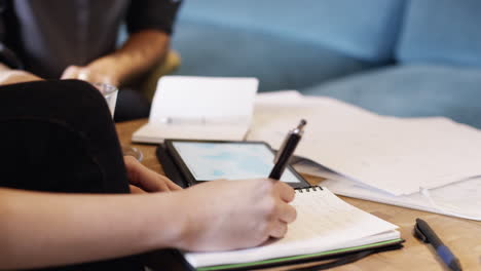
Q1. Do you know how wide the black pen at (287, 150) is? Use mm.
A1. 12 millimetres

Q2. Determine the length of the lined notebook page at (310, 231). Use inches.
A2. 8.1 inches

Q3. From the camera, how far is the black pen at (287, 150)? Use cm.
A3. 85.7 centimetres

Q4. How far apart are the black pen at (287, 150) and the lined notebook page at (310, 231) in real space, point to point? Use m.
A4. 0.096 metres

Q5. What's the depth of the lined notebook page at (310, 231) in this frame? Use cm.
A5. 90.5 centimetres

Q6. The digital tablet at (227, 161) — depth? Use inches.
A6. 43.3 inches

